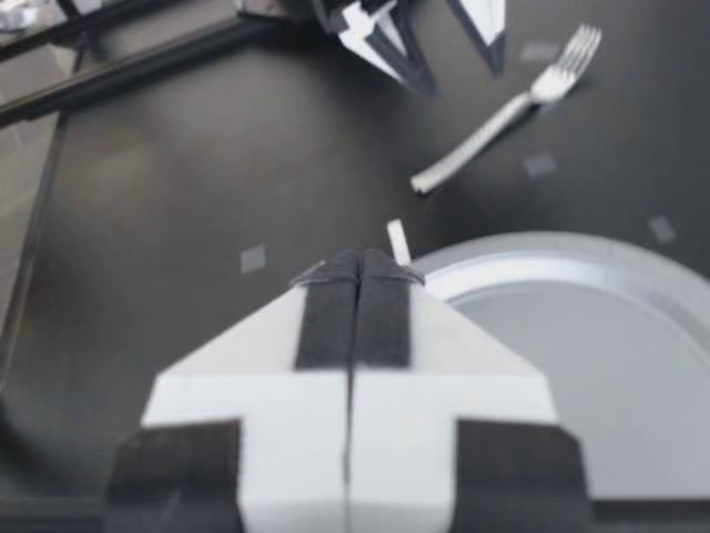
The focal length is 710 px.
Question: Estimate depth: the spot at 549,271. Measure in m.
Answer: Approximately 0.428 m.

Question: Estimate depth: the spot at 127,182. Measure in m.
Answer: Approximately 0.648 m.

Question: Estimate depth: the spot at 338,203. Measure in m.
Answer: Approximately 0.537 m.

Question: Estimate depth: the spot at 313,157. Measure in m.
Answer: Approximately 0.586 m.

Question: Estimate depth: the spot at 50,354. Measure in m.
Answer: Approximately 0.527 m.

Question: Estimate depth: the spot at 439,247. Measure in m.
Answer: Approximately 0.477 m.

